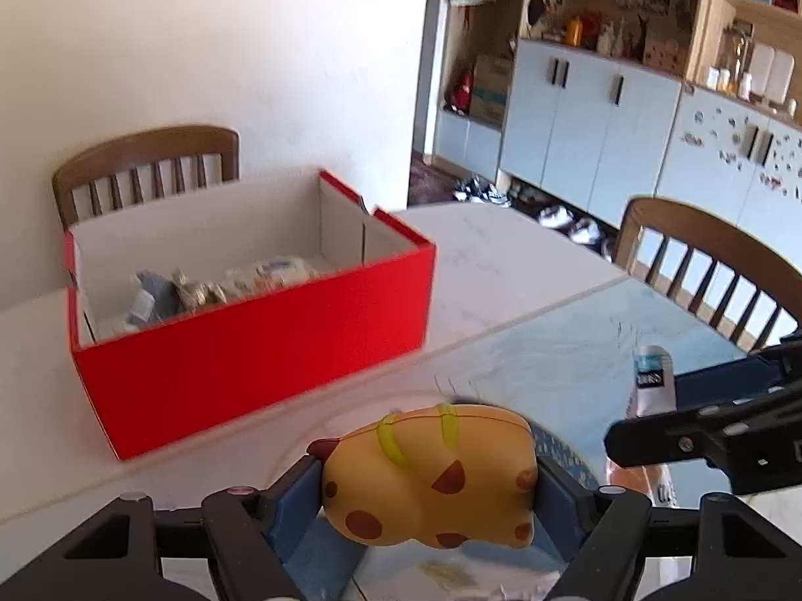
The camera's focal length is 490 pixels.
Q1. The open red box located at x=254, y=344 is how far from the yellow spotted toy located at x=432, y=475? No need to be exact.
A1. 9 in

